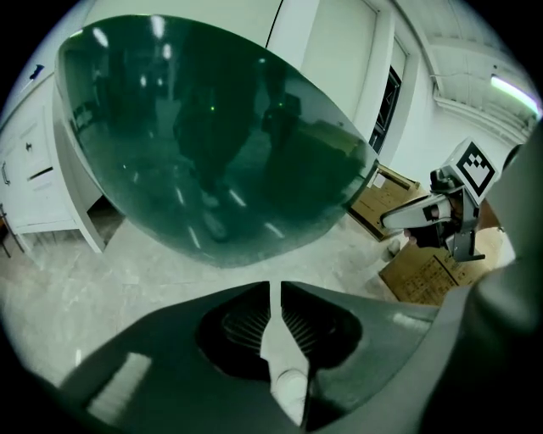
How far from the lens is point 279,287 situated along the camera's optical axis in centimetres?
44.5

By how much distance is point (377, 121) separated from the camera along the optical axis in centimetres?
113.3

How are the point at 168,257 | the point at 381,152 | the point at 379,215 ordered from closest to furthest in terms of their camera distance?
1. the point at 168,257
2. the point at 379,215
3. the point at 381,152

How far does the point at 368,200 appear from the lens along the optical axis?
924mm

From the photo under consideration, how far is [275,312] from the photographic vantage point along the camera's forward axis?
368 millimetres

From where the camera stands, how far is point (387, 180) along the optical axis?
0.75 meters

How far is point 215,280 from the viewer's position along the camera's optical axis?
1.341 ft

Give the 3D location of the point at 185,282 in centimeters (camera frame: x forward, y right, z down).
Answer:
(36.9, -30.8, 22.7)

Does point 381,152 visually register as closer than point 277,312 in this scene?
No

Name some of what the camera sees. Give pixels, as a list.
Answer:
- white cabinet [35, 169]

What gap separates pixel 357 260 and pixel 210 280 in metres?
0.75

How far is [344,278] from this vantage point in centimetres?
52.6

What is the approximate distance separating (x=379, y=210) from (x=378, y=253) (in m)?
0.34

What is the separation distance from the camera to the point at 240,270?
46.8cm

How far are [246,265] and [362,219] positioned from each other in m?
1.04

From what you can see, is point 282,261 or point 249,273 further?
point 282,261

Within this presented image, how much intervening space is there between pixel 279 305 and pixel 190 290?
12.13 inches

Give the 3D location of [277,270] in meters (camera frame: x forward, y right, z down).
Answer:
(0.503, 0.014, 0.217)
